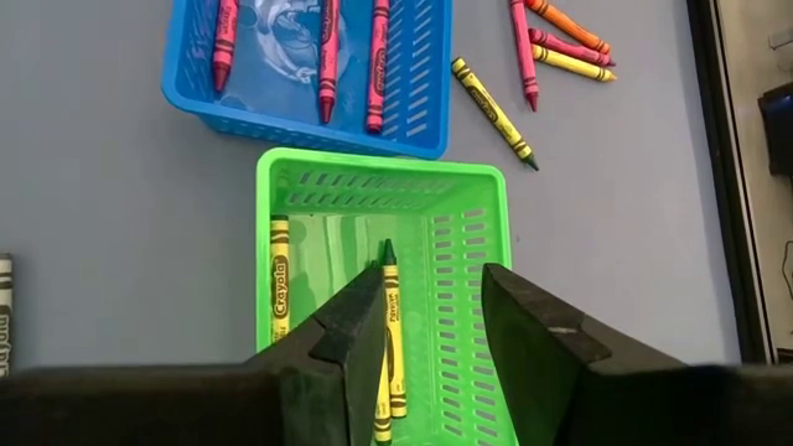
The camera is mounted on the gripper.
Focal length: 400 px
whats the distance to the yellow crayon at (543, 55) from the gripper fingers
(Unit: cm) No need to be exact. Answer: 24
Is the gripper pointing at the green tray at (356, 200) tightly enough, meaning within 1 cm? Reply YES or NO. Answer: NO
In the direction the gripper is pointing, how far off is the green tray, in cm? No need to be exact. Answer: 10
